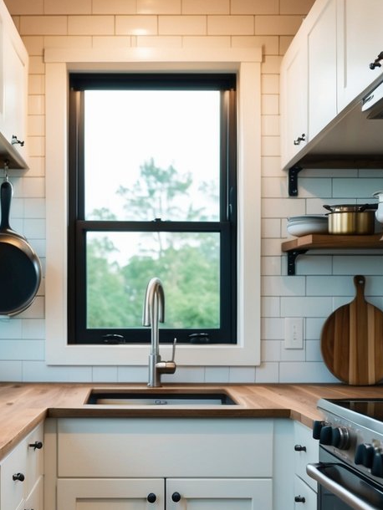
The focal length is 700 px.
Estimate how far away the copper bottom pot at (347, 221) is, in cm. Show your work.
Endpoints: (327, 220), (375, 219)
Actual size ~ 17.8 cm
Apparent size = sqrt((375 - 327)**2 + (220 - 219)**2) = 48 px
Depth = focal length * actual size / apparent size = 700 * 17.8 / 48 = 259.6 cm
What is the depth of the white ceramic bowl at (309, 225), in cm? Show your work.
Endpoints: (286, 227), (327, 222)
Actual size ~ 16.7 cm
Apparent size = sqrt((327 - 286)**2 + (227 - 222)**2) = 41 px
Depth = focal length * actual size / apparent size = 700 * 16.7 / 41 = 285.1 cm
